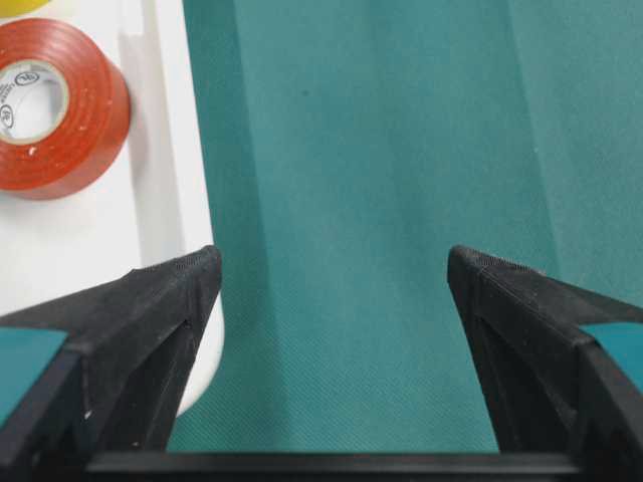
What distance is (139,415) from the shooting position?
12.9 centimetres

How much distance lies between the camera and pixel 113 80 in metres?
0.260

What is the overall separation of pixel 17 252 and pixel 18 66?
78 millimetres

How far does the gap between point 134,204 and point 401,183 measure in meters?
0.112

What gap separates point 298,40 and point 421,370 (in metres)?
0.147

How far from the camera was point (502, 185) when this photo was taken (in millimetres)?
253

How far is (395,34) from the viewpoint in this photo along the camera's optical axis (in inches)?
10.62

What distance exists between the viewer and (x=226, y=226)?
263 mm

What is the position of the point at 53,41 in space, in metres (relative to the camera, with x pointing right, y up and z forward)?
(-0.106, 0.081, 0.263)

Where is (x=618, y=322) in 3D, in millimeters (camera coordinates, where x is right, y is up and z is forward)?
(49, -14, 101)

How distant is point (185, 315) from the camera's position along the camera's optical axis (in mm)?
142

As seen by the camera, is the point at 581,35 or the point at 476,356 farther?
the point at 581,35

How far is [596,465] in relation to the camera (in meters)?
0.087

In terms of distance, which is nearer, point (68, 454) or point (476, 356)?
point (68, 454)

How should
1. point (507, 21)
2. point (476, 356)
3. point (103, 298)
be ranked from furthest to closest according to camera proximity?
point (507, 21) → point (476, 356) → point (103, 298)

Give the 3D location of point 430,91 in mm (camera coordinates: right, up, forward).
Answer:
(49, 60, 263)

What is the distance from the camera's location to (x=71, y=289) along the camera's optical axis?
265mm

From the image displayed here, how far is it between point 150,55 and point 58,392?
8.59 inches

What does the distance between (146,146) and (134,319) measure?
0.173 metres

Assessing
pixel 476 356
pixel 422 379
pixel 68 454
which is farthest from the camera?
pixel 422 379

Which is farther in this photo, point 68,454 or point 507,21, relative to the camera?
point 507,21

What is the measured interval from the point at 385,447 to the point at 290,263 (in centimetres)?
7.9

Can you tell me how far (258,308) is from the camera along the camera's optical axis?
0.255 metres
